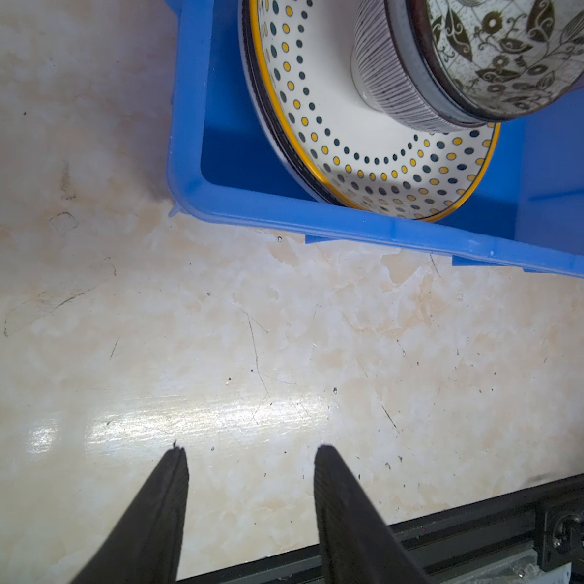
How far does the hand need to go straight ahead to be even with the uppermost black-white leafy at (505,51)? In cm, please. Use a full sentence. Along the tool axis, the uppermost black-white leafy at (505,51) sits beyond the tool tip by 16.5 cm.
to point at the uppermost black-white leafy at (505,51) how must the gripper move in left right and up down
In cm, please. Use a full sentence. The in-plane displacement between the gripper axis and the uppermost black-white leafy at (505,51) amounts to 15.4 cm to the right and 11.4 cm up.
